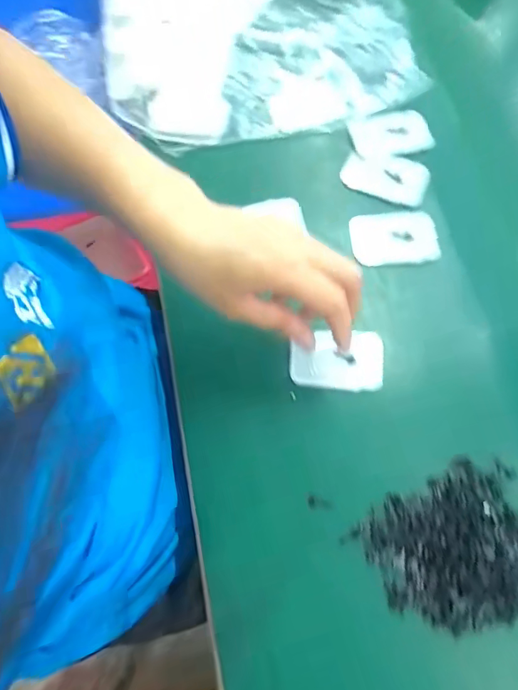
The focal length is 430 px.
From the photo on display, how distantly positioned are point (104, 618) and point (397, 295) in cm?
33.0

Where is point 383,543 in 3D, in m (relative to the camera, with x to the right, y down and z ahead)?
(0.086, 0.137, 0.293)

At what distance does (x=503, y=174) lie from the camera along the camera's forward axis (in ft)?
1.267

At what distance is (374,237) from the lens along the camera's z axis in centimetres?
36.7

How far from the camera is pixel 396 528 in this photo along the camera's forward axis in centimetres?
29.5

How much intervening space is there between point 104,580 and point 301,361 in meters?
0.205

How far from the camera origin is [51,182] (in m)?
0.294

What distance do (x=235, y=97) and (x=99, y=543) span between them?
0.390 m

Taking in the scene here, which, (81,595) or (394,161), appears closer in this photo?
(81,595)

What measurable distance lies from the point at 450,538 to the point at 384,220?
0.253m

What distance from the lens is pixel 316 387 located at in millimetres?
328

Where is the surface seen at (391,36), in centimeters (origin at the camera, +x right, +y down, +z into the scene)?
(12.8, -29.6, 41.6)

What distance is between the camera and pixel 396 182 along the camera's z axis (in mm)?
380

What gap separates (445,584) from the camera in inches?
10.91

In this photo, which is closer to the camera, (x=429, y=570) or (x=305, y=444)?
(x=429, y=570)

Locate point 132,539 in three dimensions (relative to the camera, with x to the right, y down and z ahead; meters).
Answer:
(-0.090, 0.139, 0.310)

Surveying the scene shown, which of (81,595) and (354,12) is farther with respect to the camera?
(354,12)

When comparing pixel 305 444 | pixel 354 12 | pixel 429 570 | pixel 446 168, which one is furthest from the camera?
pixel 354 12

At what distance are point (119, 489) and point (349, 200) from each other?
303 millimetres

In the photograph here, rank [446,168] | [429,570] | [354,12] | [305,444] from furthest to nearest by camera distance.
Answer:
[354,12]
[446,168]
[305,444]
[429,570]

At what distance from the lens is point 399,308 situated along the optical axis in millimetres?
350

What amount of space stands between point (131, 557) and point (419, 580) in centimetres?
20.0

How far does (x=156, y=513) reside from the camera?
0.326 m
